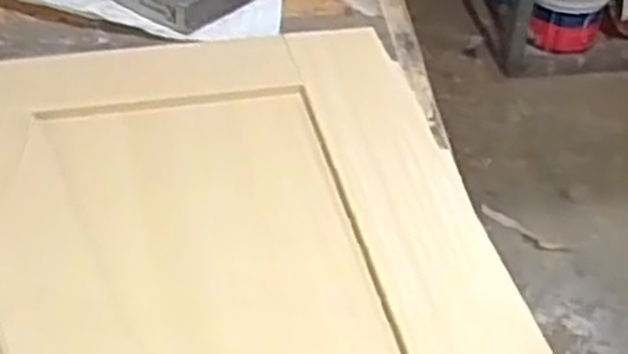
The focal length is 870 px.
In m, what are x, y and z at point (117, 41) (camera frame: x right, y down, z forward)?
(-0.130, -0.090, 0.571)

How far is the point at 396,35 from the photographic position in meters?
0.600

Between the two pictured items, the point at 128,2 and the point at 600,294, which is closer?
the point at 128,2

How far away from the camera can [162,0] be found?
571 mm

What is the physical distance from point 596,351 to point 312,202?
1.257 metres

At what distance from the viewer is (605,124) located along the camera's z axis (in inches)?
78.33

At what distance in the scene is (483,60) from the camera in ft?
7.052

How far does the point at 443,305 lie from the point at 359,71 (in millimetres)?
154

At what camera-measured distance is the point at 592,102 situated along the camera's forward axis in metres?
2.039

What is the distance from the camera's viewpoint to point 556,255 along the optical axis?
1.630m

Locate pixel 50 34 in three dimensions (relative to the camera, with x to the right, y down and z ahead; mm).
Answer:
(-176, -95, 577)

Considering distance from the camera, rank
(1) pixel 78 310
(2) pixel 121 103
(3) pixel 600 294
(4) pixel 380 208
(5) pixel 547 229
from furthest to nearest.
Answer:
(5) pixel 547 229, (3) pixel 600 294, (2) pixel 121 103, (4) pixel 380 208, (1) pixel 78 310

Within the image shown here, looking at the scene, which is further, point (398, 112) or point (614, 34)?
point (614, 34)

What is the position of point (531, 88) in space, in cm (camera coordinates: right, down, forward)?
(51.9, -21.1, 206.6)

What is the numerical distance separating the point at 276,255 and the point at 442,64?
6.088 feet

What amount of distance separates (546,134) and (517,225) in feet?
1.107

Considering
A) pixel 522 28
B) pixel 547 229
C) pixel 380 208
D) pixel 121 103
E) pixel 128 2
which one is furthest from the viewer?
pixel 522 28

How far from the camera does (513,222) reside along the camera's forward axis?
1.699 metres

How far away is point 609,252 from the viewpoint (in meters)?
1.675

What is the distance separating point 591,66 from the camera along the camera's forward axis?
2.120 meters

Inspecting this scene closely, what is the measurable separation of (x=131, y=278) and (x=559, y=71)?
191.6 cm

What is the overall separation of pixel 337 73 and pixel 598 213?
1453 mm

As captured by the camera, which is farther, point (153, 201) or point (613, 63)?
point (613, 63)
